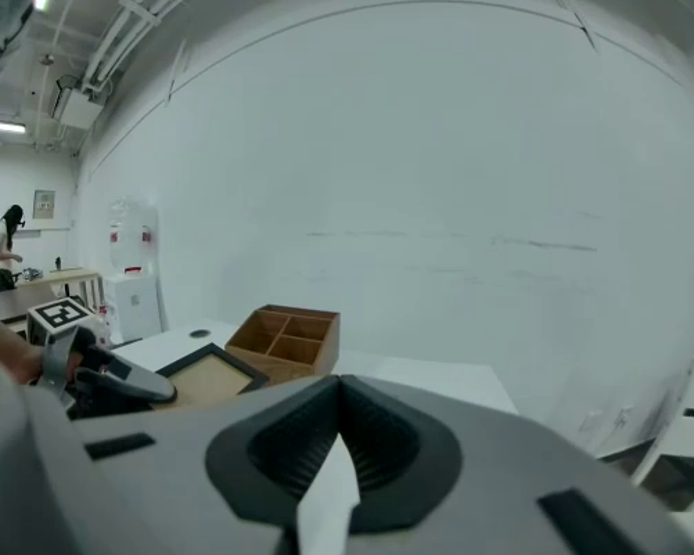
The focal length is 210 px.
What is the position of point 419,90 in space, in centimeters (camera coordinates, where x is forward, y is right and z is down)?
(51.7, 23.8, -59.3)

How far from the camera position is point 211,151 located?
77.6cm

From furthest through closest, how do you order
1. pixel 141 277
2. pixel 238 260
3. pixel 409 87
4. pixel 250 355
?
pixel 141 277
pixel 238 260
pixel 409 87
pixel 250 355

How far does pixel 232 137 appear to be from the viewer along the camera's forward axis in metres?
0.732

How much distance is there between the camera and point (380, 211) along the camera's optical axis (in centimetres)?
62.6

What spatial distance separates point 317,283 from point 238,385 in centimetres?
51.1

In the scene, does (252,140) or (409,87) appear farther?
(252,140)

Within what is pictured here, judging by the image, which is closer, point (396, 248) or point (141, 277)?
point (396, 248)

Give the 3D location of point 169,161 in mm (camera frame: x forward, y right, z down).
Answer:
(878, -1018, -673)

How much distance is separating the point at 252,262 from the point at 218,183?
1.340ft

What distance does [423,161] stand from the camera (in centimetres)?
56.5

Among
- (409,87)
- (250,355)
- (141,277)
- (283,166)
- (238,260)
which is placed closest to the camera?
(250,355)

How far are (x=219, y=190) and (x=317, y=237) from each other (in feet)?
1.750

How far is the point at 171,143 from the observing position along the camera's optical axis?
0.862 metres

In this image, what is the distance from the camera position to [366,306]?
0.686 meters

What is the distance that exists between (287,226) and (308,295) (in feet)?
0.857

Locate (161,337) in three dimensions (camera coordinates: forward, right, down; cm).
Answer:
(48.2, -54.8, 18.2)

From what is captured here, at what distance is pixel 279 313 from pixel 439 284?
46.6 cm

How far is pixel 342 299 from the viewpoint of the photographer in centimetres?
70.4

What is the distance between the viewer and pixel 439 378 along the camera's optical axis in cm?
41.3

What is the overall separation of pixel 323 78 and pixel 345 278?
747 mm

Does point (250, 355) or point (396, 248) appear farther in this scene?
point (396, 248)

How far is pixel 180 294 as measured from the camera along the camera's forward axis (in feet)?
3.207
